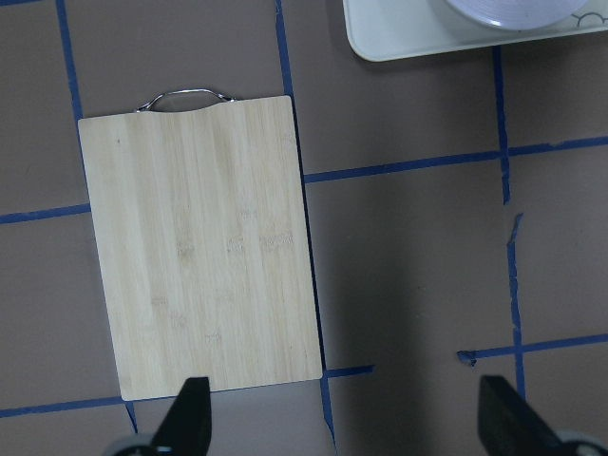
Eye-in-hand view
Find the difference in distance from the camera, the spot at pixel [143, 384] versus the spot at pixel [202, 385]. I need it in m. Reply in plain English.
Measured from the camera, the spot at pixel [143, 384] sits behind the spot at pixel [202, 385] by 0.383 m.
Estimate the true distance between the spot at pixel [228, 52] and the spot at pixel [446, 237]. I need it in m. Reply in plain English.
The segment joining the spot at pixel [228, 52] and the spot at pixel [446, 237] has a length of 0.327 m.
At what distance from the camera does the spot at pixel [389, 92] appear (m)? Reply in plain English.
The z-distance from the camera to the spot at pixel [389, 92] is 0.503 m.
If you measured straight from the spot at pixel [389, 92] to the spot at pixel [405, 202] with a ruler, what would you get (m)? Reply in plain English.
A straight line from the spot at pixel [389, 92] to the spot at pixel [405, 202] would be 0.127 m long.
What's the camera depth reading for the spot at pixel [405, 202] (m)? Reply in plain English.
The spot at pixel [405, 202] appears at a camera distance of 0.514 m.
